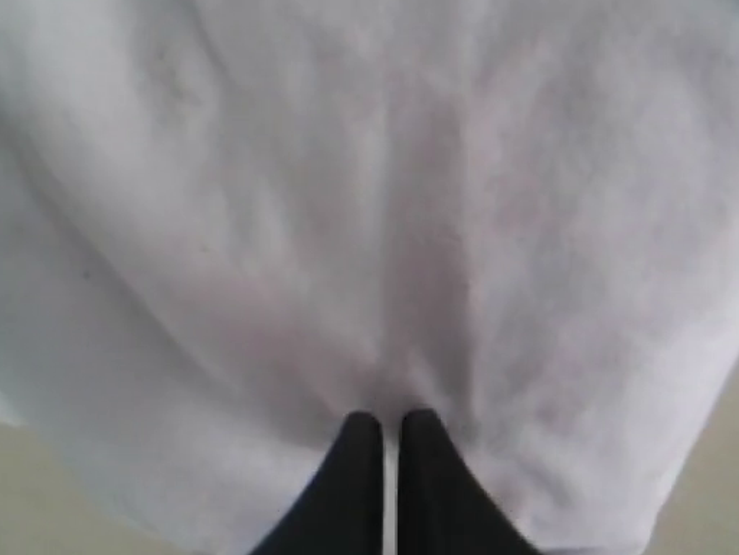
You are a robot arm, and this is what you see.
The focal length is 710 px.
From where the camera stands, is point [736, 381] or point [19, 525] closer?
point [736, 381]
From where the camera stands, is point [484, 552] or point [728, 434] closer?
point [484, 552]
What's the depth of point [284, 538] in this frame? Measure in millimeters.
approx. 79 millimetres
What's the distance to point [418, 513] from the camera position? Measure in millimeters.
approx. 86 millimetres
what's the real distance point [484, 552] to point [527, 545]
Measure in millimeters.
approx. 6 millimetres
